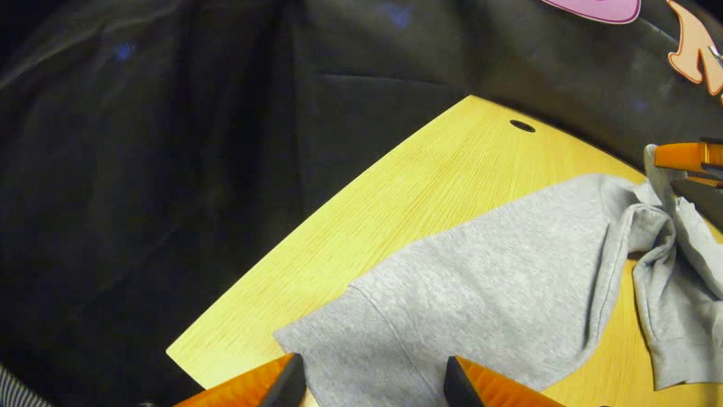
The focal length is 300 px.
Of the point at (x=277, y=50) and the wooden table at (x=420, y=184), which sits deeper in the scene?
[A] the wooden table at (x=420, y=184)
[B] the point at (x=277, y=50)
Answer:
B
Estimate the true distance between the wooden table at (x=420, y=184) and the point at (x=420, y=345).
[A] 30cm
[B] 19cm
Answer:
B
Tell me the distance between the point at (x=607, y=166) and the point at (x=620, y=306).
[A] 85cm
[B] 20cm
[C] 41cm
[D] 10cm
Answer:
C
